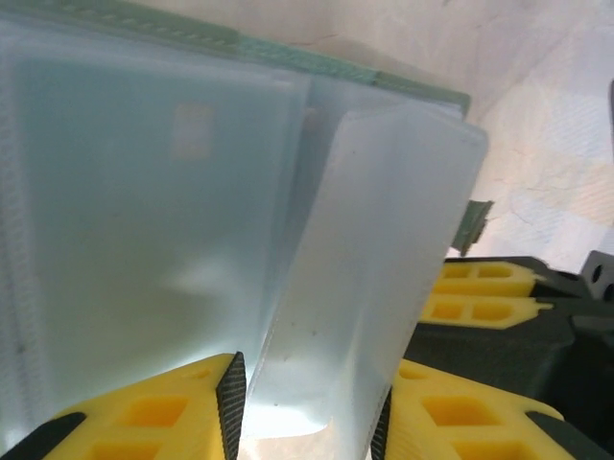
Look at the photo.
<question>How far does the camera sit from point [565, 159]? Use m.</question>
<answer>approx. 0.262 m</answer>
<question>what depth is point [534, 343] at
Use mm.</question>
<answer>approx. 83 mm</answer>
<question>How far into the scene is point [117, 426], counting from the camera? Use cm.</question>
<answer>approx. 5.9 cm</answer>
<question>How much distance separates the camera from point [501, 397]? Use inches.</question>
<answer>approx. 2.6 in</answer>
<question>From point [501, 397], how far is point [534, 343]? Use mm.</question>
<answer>approx. 24 mm</answer>
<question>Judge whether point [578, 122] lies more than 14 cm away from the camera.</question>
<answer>yes</answer>
